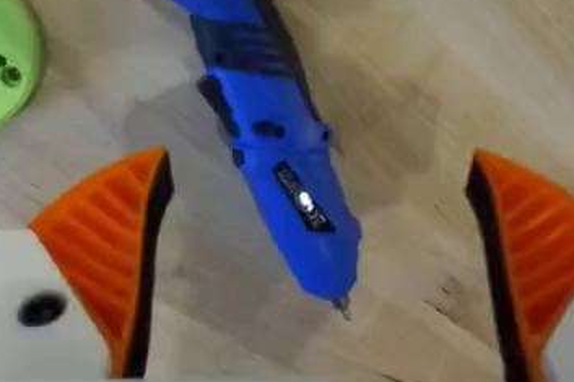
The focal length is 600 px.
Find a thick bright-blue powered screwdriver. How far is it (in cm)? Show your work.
Pixel: (262, 117)
Endpoints: (232, 153), (319, 117)
Span in pixels = √((319 − 232)² + (153 − 117)²) = 94 px
Real span ≈ 4.5 cm
Distance = focal length × real span / span in pixels = 600 × 4.5 / 94 = 28.7 cm
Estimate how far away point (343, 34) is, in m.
0.331
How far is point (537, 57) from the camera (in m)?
0.368
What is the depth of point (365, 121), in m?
0.350
